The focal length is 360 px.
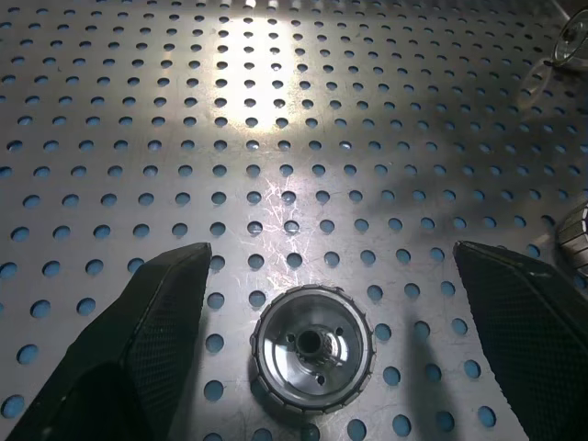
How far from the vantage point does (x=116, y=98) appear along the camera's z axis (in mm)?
175

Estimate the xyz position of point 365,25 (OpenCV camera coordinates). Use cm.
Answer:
(4.6, -12.7, 22.8)

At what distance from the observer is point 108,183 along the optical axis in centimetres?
15.1

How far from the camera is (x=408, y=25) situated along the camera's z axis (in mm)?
233

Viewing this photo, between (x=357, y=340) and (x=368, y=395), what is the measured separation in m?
0.03

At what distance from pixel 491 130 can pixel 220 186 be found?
14.5 cm

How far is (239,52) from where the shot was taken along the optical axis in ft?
0.66

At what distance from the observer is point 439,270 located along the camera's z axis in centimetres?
14.4

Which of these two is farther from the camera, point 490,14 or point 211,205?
point 490,14

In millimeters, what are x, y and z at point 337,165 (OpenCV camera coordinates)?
(20, -27, 167)

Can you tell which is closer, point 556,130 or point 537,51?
point 556,130

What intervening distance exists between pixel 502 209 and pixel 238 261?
0.396ft

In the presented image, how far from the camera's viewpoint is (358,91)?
0.20m

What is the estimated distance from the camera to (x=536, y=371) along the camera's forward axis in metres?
0.07

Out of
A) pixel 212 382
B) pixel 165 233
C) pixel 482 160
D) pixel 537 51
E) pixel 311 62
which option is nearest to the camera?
pixel 212 382

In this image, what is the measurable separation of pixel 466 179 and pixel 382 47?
0.10 metres

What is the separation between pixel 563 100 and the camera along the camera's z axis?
210mm

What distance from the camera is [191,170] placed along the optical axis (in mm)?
158

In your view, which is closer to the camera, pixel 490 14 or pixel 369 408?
pixel 369 408

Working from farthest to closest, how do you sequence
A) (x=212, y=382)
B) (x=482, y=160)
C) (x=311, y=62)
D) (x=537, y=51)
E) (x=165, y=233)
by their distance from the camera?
(x=537, y=51) → (x=311, y=62) → (x=482, y=160) → (x=165, y=233) → (x=212, y=382)

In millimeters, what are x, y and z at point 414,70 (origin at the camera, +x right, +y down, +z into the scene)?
(71, -90, 209)

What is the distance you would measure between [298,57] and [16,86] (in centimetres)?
14.4
